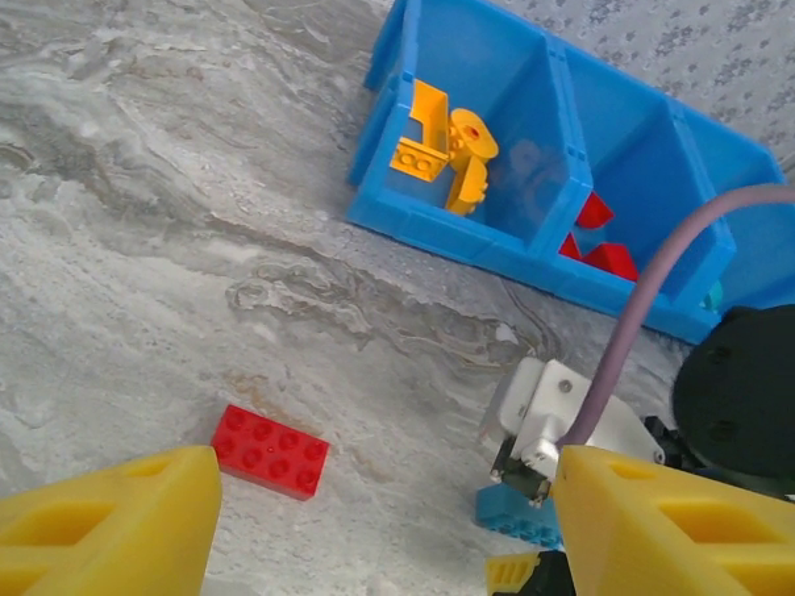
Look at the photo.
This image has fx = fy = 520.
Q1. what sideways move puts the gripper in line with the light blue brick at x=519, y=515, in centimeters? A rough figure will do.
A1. 8 cm to the right to line up with the light blue brick at x=519, y=515.

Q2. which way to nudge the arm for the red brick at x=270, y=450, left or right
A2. Going by the photo, left.

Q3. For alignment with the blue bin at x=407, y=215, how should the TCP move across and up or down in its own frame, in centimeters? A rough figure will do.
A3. The alignment correction needed for the blue bin at x=407, y=215 in gripper coordinates is 2 cm to the right and 5 cm down.

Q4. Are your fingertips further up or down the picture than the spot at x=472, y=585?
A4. The fingertips are further up in the picture.

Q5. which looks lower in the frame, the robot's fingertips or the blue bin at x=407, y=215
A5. The robot's fingertips are lower in the frame.

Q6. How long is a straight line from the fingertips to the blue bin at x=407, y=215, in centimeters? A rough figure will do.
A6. Around 30 cm, I'd say.

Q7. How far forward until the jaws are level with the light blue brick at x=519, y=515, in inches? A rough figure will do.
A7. 6 in more.

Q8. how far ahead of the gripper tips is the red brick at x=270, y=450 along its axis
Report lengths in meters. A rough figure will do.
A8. 0.15 m from the fingertips.

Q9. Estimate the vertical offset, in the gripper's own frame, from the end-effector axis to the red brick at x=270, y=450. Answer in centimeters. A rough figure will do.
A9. For the arm to point straight at the red brick at x=270, y=450, its up/down shift in the gripper frame is 14 cm down.

